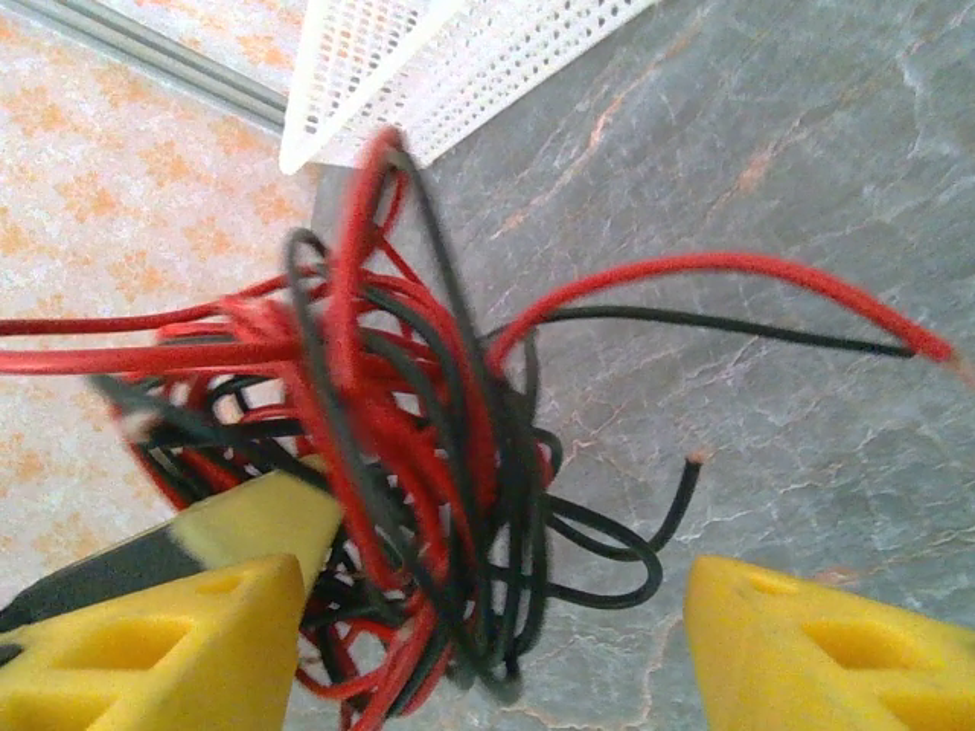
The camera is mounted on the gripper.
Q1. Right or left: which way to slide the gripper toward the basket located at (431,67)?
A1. left

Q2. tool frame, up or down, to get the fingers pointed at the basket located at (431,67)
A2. up

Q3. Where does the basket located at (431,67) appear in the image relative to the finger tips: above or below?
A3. above

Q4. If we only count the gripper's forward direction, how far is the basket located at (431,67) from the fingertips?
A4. 315 millimetres

